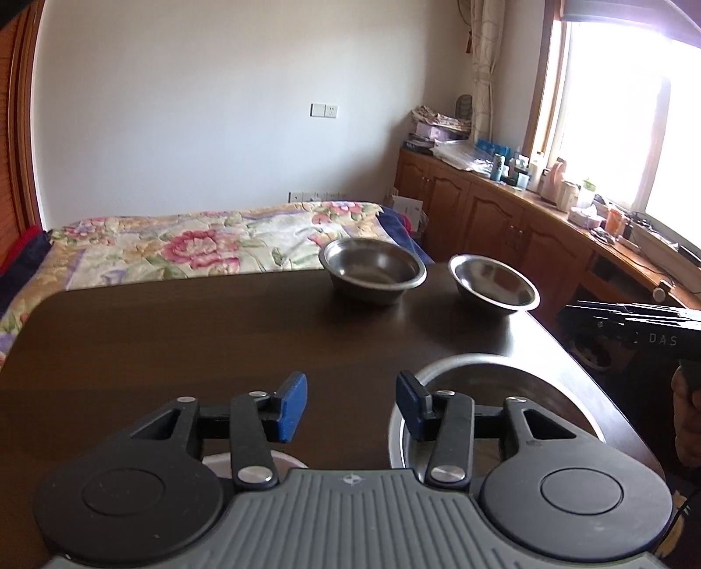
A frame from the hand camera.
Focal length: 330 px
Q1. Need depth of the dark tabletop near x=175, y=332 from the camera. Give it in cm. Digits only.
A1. 29.2

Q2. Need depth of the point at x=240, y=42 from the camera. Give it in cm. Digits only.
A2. 130.4

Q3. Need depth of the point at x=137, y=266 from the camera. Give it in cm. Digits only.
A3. 82.0

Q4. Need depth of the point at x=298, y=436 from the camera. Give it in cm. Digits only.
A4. 22.7

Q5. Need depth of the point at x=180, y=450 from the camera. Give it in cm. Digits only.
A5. 6.4

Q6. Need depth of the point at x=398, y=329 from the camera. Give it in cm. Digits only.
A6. 35.2

